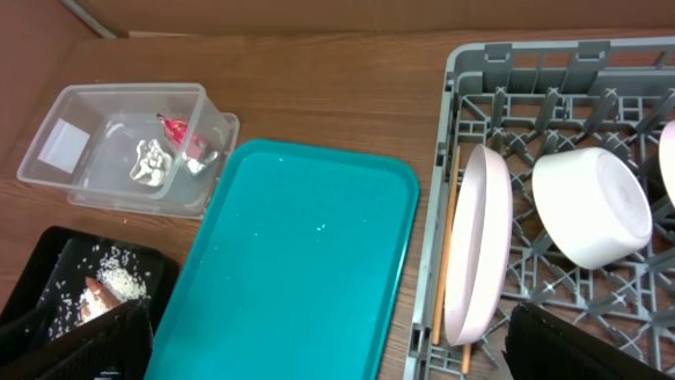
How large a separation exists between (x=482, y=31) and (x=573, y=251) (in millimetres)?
375

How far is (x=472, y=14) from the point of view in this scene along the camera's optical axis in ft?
1.81

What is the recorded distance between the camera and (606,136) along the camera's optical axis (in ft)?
1.45

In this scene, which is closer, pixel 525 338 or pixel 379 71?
pixel 525 338

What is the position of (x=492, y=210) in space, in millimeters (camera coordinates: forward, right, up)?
(273, 111, -14)

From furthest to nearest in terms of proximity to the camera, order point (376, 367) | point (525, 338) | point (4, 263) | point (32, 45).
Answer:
1. point (32, 45)
2. point (4, 263)
3. point (376, 367)
4. point (525, 338)

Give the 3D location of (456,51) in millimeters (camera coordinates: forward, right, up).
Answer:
(447, 142, 165)

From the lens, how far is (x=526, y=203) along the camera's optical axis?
44.6 centimetres

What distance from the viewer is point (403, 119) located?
0.55 metres

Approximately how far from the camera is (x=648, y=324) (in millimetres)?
367

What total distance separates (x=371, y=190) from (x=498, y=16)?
1.029 feet

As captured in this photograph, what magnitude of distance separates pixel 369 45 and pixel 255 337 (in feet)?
1.57

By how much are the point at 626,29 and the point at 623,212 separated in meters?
0.32

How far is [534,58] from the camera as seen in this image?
0.45 meters

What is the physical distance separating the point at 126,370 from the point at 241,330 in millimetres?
439

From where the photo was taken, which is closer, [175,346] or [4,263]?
[175,346]

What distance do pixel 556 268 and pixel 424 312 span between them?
0.513 ft

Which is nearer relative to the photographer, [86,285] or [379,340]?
[379,340]

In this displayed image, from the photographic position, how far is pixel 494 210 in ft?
0.90

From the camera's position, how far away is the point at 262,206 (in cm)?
55.5

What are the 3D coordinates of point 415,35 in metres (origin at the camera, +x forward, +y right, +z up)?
(0.604, 0.125, 0.250)

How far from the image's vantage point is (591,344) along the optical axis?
0.07 metres

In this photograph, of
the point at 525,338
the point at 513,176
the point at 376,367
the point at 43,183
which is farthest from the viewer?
the point at 43,183
